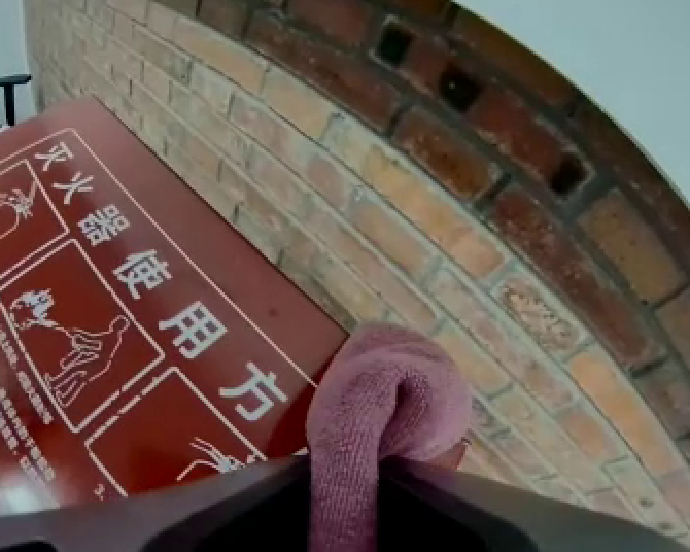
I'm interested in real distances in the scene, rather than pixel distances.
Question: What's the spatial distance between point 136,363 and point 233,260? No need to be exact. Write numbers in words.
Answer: Seven centimetres.

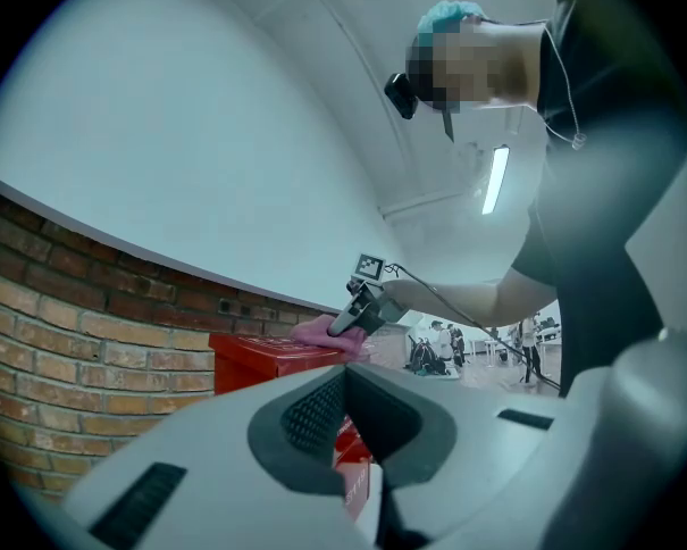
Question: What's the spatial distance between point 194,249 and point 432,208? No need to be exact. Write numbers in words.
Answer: Two hundred forty-six centimetres.

